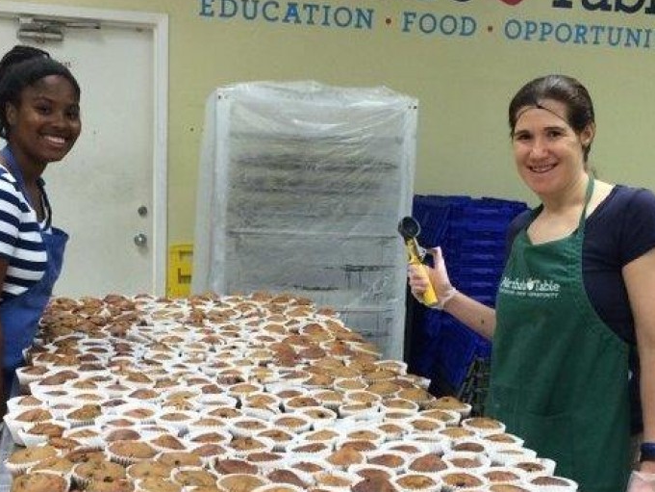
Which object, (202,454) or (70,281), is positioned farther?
(70,281)

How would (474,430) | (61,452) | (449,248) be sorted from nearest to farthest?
1. (61,452)
2. (474,430)
3. (449,248)

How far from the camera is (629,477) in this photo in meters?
1.55

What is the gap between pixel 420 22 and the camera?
3.87m

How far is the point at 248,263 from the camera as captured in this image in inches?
126

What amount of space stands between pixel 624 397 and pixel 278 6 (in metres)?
2.92

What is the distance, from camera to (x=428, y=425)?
1.41 meters

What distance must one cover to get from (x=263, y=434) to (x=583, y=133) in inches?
38.4

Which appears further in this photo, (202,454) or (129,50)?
(129,50)

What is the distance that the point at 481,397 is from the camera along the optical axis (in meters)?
3.08

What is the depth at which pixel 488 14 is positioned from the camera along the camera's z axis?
13.0 ft

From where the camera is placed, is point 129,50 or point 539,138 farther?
point 129,50

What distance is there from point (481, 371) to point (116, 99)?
8.02 feet

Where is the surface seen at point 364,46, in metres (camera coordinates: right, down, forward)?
(0.22, -1.18, 3.83)

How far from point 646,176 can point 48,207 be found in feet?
12.7

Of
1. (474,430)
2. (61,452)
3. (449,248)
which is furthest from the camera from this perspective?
(449,248)

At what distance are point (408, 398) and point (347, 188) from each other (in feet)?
5.90

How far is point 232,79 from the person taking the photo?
3.70 m

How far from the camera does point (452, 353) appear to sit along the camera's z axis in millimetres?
3391

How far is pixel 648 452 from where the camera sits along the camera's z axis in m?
1.39

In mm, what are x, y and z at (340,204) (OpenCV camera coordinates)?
(61, -206, 3235)

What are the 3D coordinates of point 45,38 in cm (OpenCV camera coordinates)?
(-154, -113, 346)

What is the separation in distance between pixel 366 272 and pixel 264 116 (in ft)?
3.05
